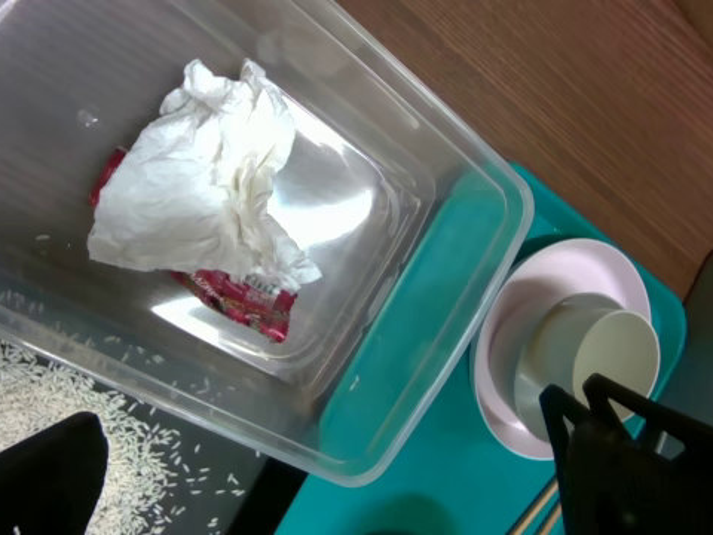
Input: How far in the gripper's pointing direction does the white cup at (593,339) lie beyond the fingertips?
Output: approximately 18.6 centimetres
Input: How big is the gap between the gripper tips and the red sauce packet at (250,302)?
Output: approximately 19.0 centimetres
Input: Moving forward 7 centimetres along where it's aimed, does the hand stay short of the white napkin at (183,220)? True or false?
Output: true
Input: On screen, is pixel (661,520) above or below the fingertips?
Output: below
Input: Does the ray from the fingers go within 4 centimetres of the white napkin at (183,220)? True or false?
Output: false
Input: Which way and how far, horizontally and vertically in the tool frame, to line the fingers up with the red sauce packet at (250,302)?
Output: left by 5.0 centimetres; down by 6.7 centimetres
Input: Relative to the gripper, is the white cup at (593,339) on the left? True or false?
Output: false
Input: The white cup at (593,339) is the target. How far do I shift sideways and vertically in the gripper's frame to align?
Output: right by 16.3 centimetres; down by 10.3 centimetres
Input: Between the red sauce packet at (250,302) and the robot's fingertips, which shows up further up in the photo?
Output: the red sauce packet at (250,302)
